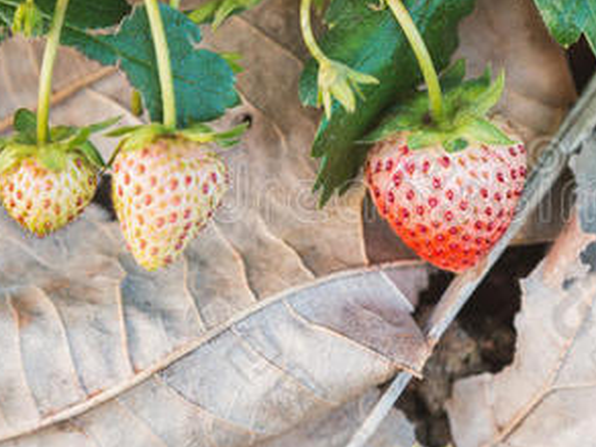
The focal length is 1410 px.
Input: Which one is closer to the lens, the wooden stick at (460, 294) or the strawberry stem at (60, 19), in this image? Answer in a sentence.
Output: Of the wooden stick at (460, 294) and the strawberry stem at (60, 19), the camera is closer to the strawberry stem.
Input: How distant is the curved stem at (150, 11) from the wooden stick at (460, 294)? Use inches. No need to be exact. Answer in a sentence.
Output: distance from the wooden stick at (460, 294) to the curved stem at (150, 11) is roughly 4 inches
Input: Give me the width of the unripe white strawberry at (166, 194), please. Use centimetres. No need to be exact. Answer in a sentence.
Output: The width across the unripe white strawberry at (166, 194) works out to 2 centimetres.
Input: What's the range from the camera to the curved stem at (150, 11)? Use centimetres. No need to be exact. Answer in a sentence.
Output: The z-distance from the camera to the curved stem at (150, 11) is 25 centimetres.
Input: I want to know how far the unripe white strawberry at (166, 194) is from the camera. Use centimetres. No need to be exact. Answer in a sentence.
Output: Seen from the camera, the unripe white strawberry at (166, 194) lies at a depth of 25 centimetres.
